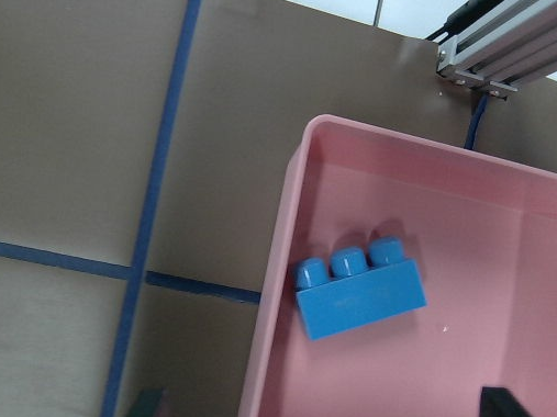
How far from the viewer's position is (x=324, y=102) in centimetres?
41.5

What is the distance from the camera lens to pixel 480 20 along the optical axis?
1.190ft

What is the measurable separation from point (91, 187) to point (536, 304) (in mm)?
379

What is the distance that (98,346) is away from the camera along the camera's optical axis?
38.1cm

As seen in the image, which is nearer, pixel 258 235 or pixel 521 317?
pixel 258 235

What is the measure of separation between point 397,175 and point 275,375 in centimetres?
18.6

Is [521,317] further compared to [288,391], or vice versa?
[521,317]

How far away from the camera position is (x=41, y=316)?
1.233 feet

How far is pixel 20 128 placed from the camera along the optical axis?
37.8 centimetres

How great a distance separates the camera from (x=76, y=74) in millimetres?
385

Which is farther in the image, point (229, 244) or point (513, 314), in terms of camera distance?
point (513, 314)

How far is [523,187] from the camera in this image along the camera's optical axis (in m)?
0.36

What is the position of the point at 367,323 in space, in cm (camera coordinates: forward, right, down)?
(37.4, 6.6, 8.5)

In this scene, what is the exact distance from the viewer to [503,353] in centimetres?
42.9

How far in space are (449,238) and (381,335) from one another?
0.10 m

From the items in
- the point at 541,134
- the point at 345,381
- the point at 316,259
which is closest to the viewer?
the point at 316,259

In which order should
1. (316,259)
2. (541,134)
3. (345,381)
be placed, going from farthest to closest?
1. (541,134)
2. (345,381)
3. (316,259)

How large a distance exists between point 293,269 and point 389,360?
11.0 centimetres

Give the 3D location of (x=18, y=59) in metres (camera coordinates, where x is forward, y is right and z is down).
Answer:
(0.379, -0.192, -0.110)

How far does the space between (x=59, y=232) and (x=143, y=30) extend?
0.17m

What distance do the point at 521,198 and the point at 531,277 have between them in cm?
8.2

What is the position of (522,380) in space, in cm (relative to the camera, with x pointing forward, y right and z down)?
(43.1, 20.9, 14.7)

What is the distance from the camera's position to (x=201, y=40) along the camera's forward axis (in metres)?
0.40
